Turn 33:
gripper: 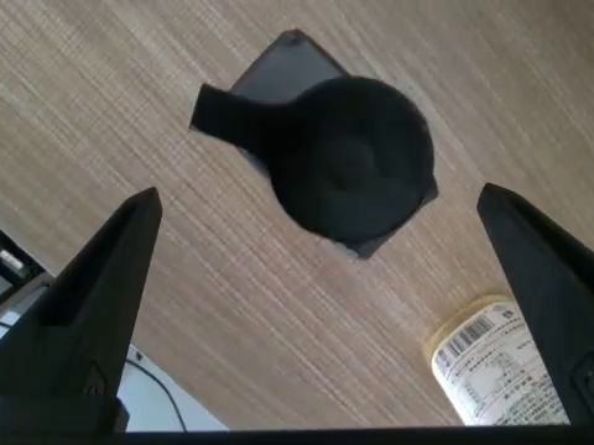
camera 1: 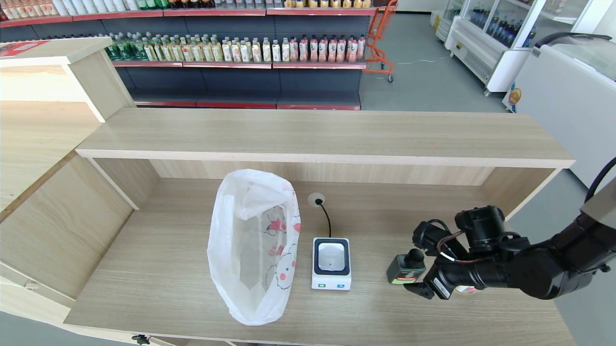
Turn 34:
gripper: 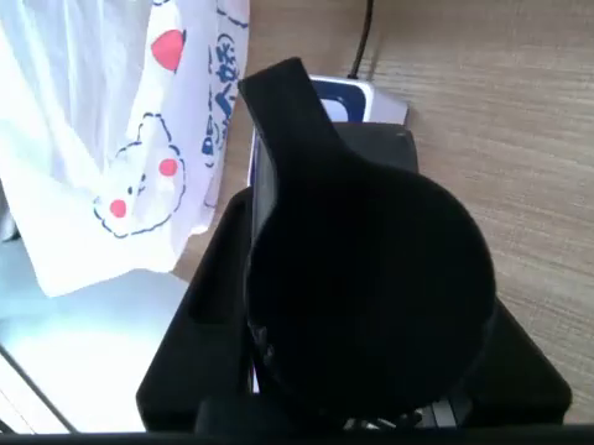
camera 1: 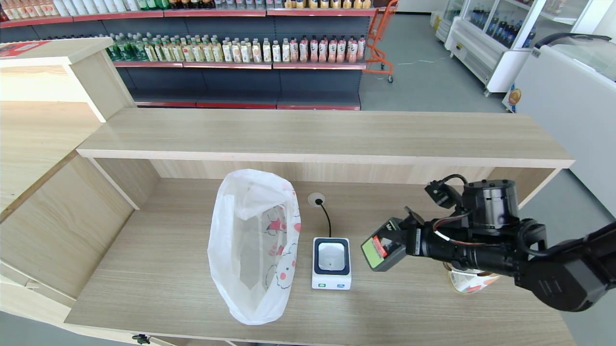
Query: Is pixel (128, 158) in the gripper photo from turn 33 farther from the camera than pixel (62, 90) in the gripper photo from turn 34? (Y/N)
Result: N
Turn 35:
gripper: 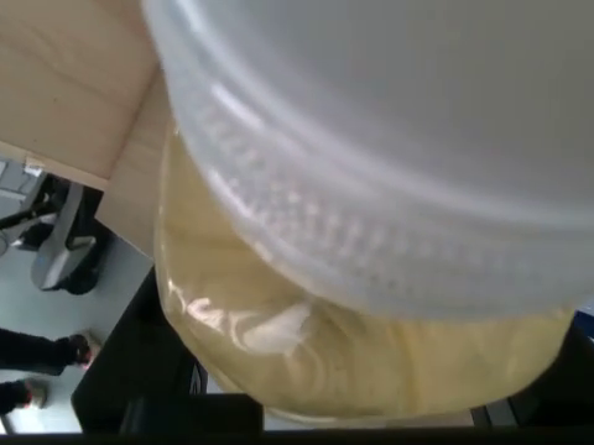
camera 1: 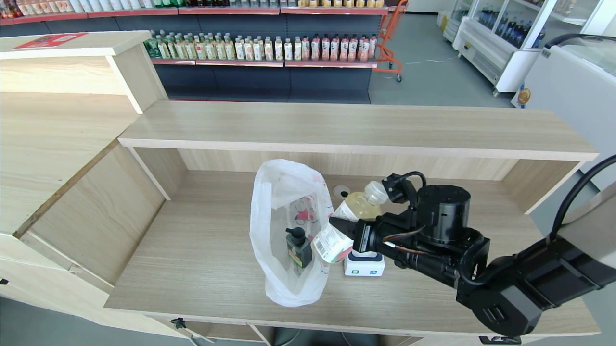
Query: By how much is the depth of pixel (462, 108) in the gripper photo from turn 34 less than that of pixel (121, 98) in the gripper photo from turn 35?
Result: 33.0 centimeters
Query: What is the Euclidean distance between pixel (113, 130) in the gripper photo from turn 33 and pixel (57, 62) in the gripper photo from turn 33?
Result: 3.6 centimeters
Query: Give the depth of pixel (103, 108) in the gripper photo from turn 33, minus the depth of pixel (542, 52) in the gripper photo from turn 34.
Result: -6.7 centimeters
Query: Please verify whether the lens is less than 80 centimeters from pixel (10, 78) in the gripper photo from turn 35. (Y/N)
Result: Y
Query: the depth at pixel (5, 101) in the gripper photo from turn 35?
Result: 50.4 centimeters
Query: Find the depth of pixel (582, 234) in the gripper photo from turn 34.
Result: 23.0 centimeters
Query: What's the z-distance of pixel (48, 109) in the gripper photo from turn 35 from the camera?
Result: 53.9 centimeters
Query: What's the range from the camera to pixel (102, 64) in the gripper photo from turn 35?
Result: 55.9 centimeters
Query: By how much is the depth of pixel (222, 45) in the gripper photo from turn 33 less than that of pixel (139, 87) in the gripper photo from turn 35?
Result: 43.2 centimeters
